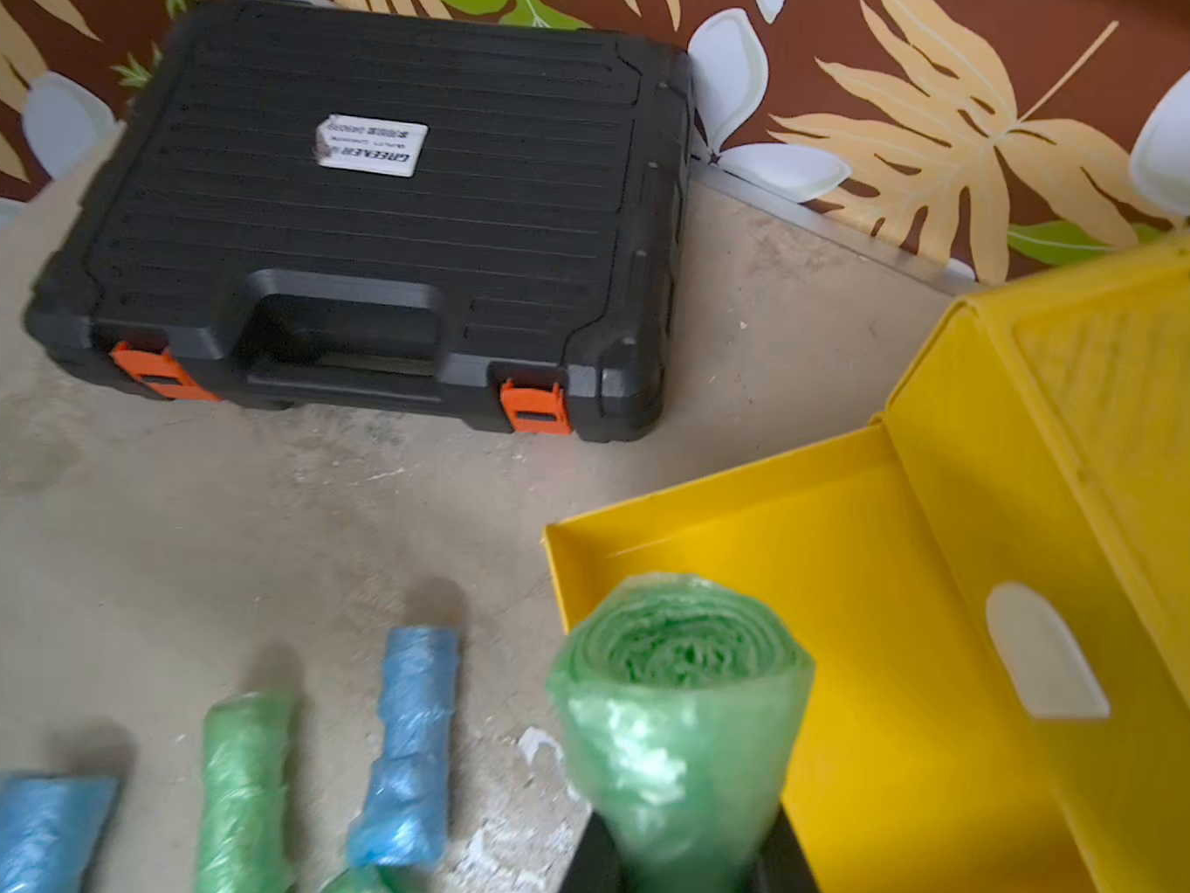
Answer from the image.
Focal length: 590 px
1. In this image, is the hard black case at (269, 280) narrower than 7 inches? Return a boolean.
False
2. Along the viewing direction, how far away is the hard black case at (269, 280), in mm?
About 341 millimetres
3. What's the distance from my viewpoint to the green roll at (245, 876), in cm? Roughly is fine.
About 28 centimetres
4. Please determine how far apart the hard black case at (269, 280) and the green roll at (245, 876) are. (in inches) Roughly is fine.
About 12 inches
